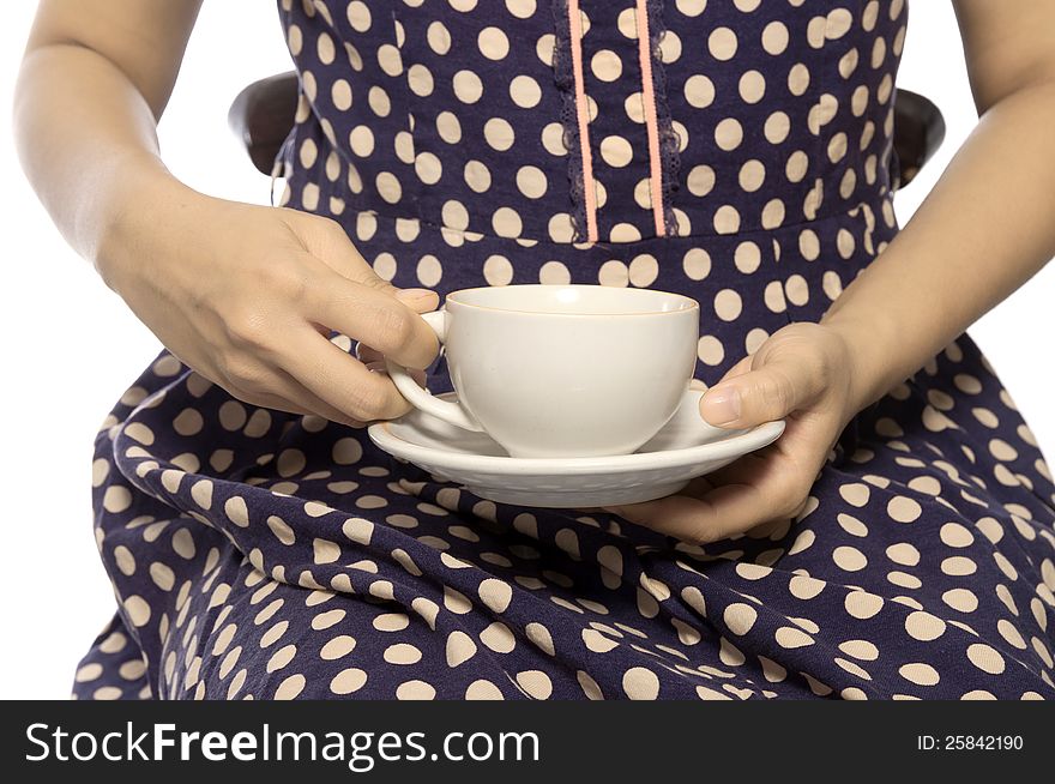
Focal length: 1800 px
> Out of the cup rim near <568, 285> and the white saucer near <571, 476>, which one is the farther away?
The cup rim.
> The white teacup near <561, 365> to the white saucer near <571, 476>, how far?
Around 4.7 cm.
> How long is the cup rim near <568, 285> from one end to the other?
Around 9.6 cm.
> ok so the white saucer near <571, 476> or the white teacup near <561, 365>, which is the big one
The white saucer.
